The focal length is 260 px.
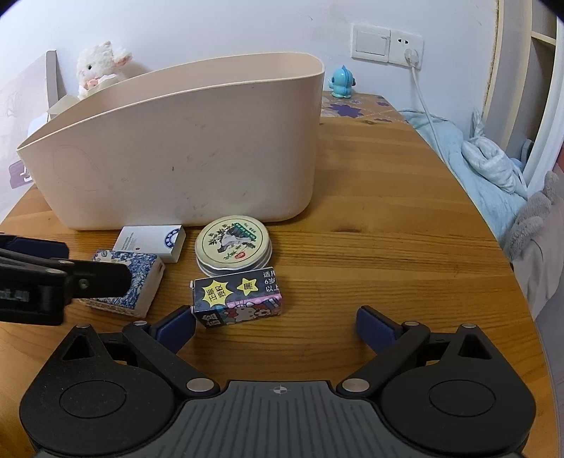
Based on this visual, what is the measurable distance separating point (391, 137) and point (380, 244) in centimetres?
23.3

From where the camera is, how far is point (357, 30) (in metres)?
0.407

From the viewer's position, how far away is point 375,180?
10.28 inches

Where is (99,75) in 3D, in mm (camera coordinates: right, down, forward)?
(-399, -386, 386)

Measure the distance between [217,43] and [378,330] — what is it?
2.068ft

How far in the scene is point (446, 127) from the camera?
47.4 centimetres

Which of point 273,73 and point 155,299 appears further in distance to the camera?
point 273,73

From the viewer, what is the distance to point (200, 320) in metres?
0.144

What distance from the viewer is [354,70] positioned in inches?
19.09

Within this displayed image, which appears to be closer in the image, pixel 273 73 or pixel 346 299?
pixel 346 299

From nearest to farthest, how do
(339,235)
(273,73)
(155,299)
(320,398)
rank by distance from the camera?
(320,398) → (155,299) → (339,235) → (273,73)

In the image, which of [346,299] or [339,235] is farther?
[339,235]

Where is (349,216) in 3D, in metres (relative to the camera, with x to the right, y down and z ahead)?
(0.062, -0.028, 0.223)

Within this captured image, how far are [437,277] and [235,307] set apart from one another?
149mm

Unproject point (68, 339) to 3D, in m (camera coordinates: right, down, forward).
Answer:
(-0.074, 0.032, 0.067)

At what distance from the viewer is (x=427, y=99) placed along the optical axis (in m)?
0.508

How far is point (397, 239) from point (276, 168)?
0.116 m

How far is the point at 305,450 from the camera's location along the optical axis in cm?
3.8

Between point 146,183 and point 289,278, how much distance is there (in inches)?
4.91

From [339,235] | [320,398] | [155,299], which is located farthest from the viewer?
[339,235]

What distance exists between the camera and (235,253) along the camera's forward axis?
0.173 metres

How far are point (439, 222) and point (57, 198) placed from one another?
0.363 meters

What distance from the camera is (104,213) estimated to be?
195mm
